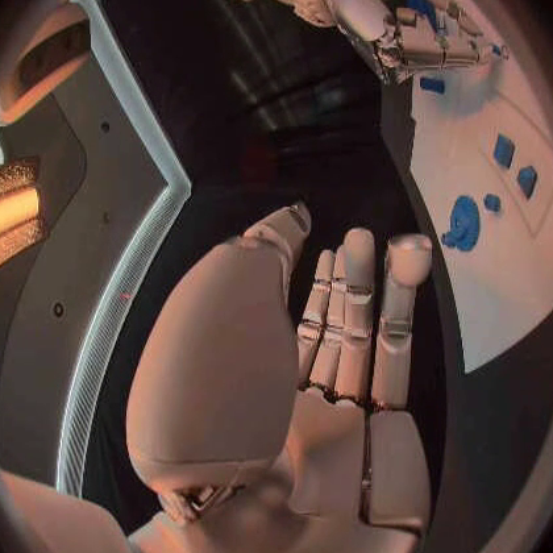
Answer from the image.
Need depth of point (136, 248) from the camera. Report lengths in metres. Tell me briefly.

Looking through the camera, point (136, 248) is about 1.145 metres away.

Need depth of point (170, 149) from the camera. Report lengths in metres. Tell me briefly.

Looking through the camera, point (170, 149) is about 1.317 metres away.

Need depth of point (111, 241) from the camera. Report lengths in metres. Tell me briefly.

Looking through the camera, point (111, 241) is about 0.984 metres away.

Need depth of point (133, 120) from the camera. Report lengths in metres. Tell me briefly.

Looking through the camera, point (133, 120) is about 0.961 metres away.

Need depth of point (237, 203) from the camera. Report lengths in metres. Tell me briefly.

Looking through the camera, point (237, 203) is about 1.087 metres away.

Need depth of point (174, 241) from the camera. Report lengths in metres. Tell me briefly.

Looking through the camera, point (174, 241) is about 1.236 metres away.

